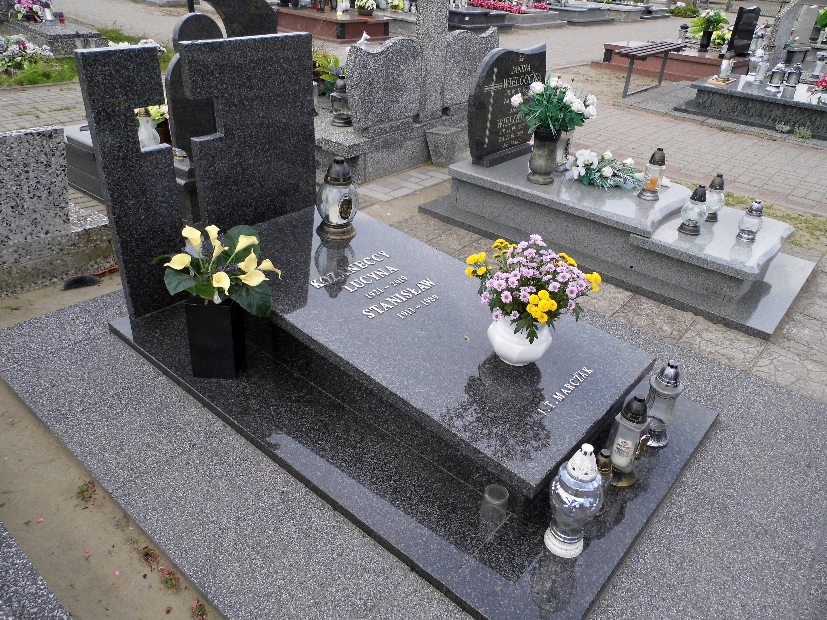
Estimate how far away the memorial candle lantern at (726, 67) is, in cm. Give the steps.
Edges: (730, 51), (723, 79)
Real size ~ 31.3 cm
Apparent size = sqrt((730 - 723)**2 + (79 - 51)**2) = 29 px
Focal length ~ 600 px
Distance from the camera = focal length * real size / apparent size = 600 * 31.3 / 29 = 647.6 cm
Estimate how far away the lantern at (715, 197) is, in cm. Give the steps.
Edges: (716, 174), (715, 221)
Real size ~ 24.5 cm
Apparent size = sqrt((716 - 715)**2 + (221 - 174)**2) = 47 px
Distance from the camera = focal length * real size / apparent size = 600 * 24.5 / 47 = 312.8 cm
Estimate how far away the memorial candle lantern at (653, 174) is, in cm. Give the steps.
Edges: (659, 147), (647, 200)
Real size ~ 29.1 cm
Apparent size = sqrt((659 - 647)**2 + (200 - 147)**2) = 54 px
Distance from the camera = focal length * real size / apparent size = 600 * 29.1 / 54 = 323.3 cm
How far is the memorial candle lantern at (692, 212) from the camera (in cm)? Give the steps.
Edges: (699, 184), (691, 235)
Real size ~ 25.6 cm
Apparent size = sqrt((699 - 691)**2 + (235 - 184)**2) = 52 px
Distance from the camera = focal length * real size / apparent size = 600 * 25.6 / 52 = 295.4 cm
